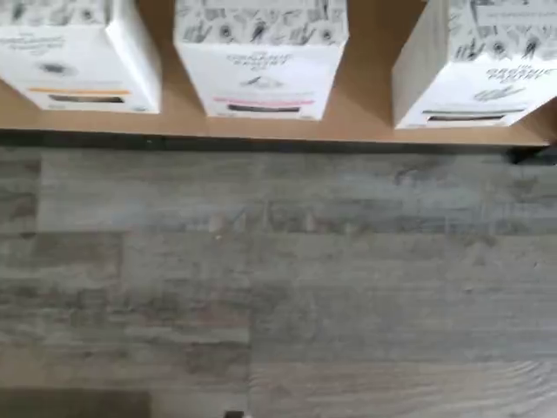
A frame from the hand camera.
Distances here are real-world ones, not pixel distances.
[INFO] pixel <461, 86> to pixel <62, 334> straight line: 48.5 cm.
[INFO] larger camera distance pixel <490, 49> or pixel <384, 266>: Pixel <384, 266>.
[INFO] 3D dist pixel <37, 298> to pixel <490, 49>: 52.1 cm.
